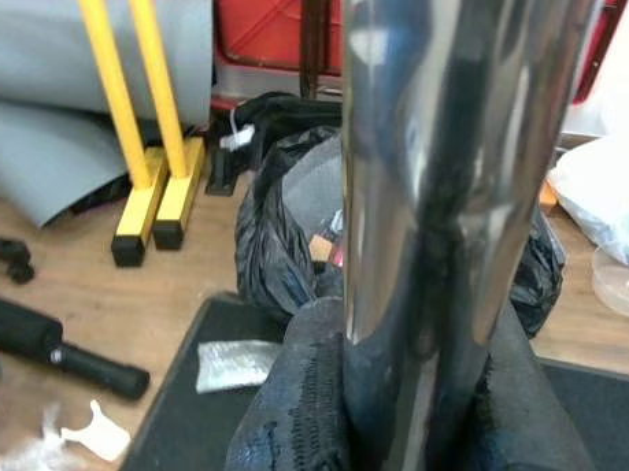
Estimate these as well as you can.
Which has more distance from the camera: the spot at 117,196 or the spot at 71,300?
spot at 117,196
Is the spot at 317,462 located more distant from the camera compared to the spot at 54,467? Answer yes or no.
no
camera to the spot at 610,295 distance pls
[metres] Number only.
0.997
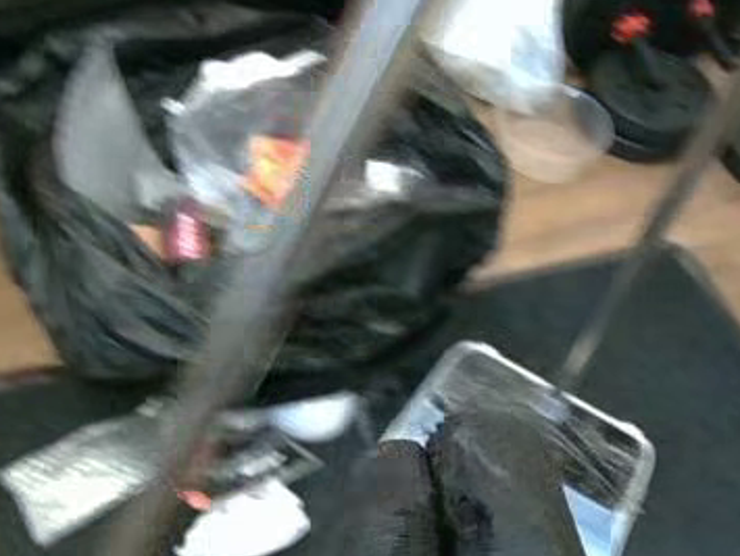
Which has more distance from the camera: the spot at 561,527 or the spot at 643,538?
spot at 643,538
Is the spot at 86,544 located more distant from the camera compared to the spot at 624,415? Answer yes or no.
no
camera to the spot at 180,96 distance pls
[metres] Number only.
0.860
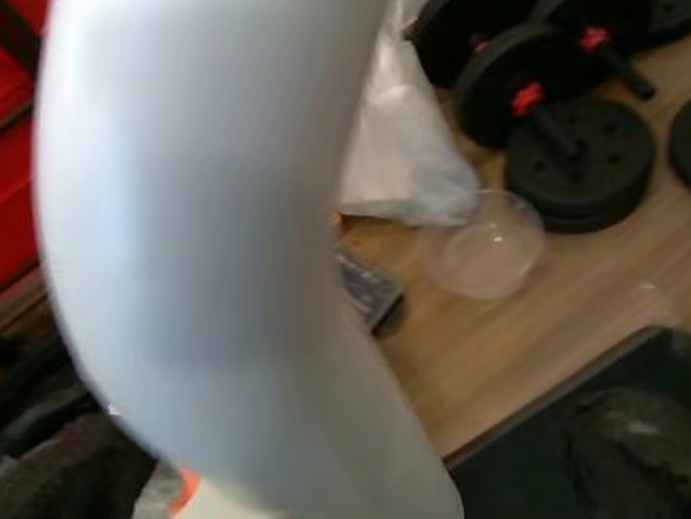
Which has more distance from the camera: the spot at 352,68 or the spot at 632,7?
spot at 632,7
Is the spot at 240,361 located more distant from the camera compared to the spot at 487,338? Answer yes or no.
no
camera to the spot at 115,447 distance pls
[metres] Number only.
0.070
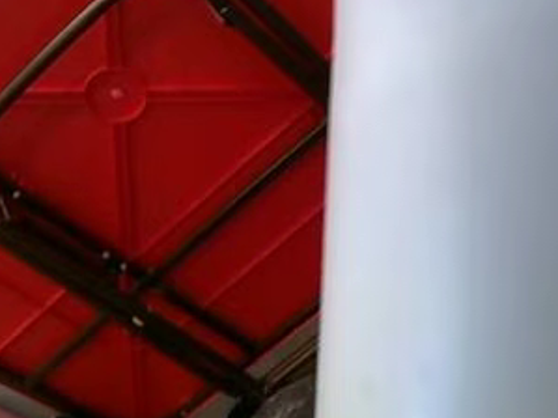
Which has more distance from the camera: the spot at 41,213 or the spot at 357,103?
spot at 41,213
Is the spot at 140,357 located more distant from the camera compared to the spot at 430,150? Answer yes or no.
yes
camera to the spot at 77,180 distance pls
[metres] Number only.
0.888
